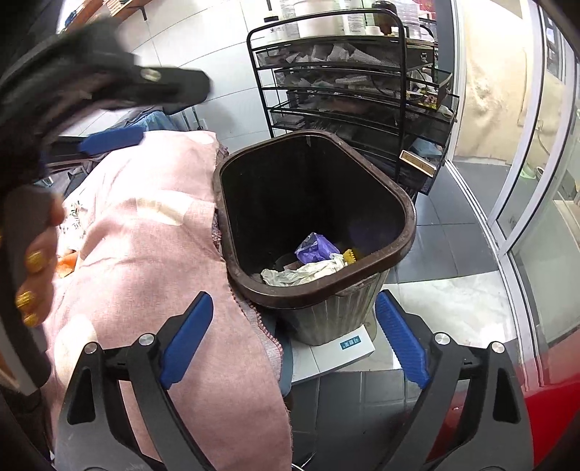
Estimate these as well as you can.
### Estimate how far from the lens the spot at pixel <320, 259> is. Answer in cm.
46.3 cm from the camera.

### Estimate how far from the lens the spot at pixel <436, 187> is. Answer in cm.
109.2 cm from the camera.

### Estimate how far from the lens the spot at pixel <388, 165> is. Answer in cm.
51.2 cm from the camera.

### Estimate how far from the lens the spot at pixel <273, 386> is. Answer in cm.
13.7 cm from the camera.

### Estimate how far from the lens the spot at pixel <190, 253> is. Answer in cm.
18.9 cm from the camera.

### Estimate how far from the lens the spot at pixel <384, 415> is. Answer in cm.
49.7 cm from the camera.

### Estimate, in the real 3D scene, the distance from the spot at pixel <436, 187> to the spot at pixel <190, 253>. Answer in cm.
Estimated: 132.7 cm.

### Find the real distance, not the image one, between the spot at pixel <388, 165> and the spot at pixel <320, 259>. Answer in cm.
Around 29.7 cm.

